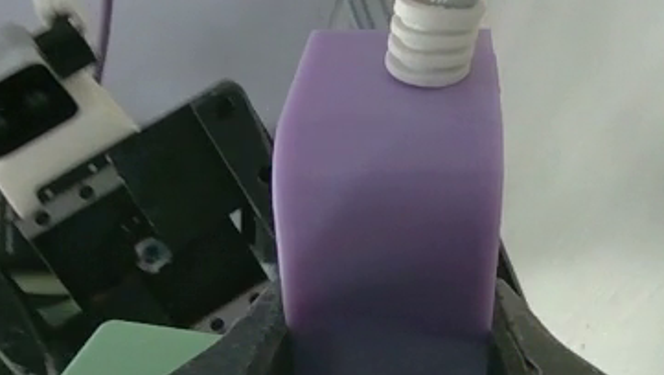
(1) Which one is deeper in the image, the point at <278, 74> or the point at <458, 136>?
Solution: The point at <278, 74>
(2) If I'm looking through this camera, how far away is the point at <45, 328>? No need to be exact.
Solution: 31 centimetres
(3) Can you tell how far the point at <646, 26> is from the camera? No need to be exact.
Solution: 38 centimetres
